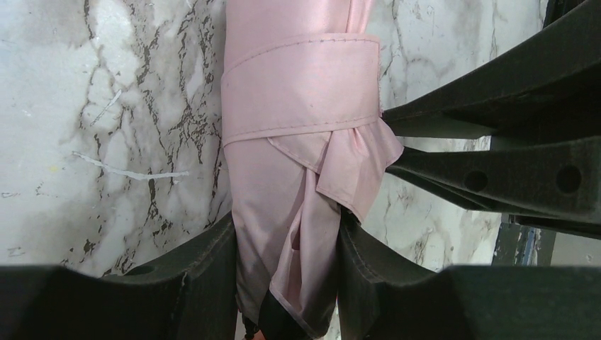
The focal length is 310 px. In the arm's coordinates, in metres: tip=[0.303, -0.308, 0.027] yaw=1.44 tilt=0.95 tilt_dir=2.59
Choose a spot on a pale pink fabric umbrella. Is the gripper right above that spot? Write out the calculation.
Pale pink fabric umbrella: pixel (312, 145)
Going straight down, the gripper lands at: (274, 208)
Gap right in the picture ≈ -0.015 m (measured in the arm's xy plane; from this camera angle, the point appears right of the landing spot)
Gap up in the picture ≈ 0.029 m
Picture right, in the arm's axes = (cos(yaw), sin(yaw)) = (cos(1.44), sin(1.44)) = (0.130, 0.991)
Picture up, in the arm's axes = (-sin(yaw), cos(yaw)) = (-0.991, 0.130)
Move = gap right × picture right + gap up × picture up = -0.015 × (0.130, 0.991) + 0.029 × (-0.991, 0.130) = (-0.031, -0.011) m
Target = tip + move = (0.303, -0.308) + (-0.031, -0.011) = (0.272, -0.319) m
Length of the move = √((-0.031)² + (-0.011)²) = 0.033 m
Lined up (within 0.02 m)? 0.033 ≥ 0.02, so no
